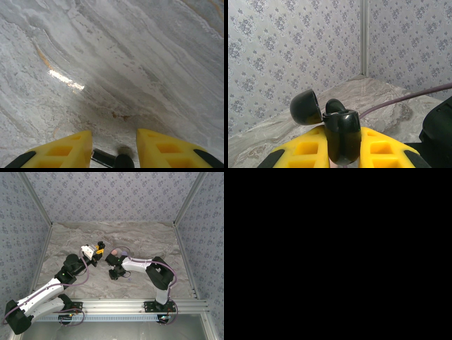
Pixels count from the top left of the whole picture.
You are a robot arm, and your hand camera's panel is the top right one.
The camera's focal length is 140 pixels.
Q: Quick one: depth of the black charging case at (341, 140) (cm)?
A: 6.9 centimetres.
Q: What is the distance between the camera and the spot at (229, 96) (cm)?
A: 47.7 centimetres.
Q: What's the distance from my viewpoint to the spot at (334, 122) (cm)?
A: 7.0 centimetres.
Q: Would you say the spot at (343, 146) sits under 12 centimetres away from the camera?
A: Yep.
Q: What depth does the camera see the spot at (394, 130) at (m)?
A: 0.481 metres.
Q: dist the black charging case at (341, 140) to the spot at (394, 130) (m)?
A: 0.471 metres.
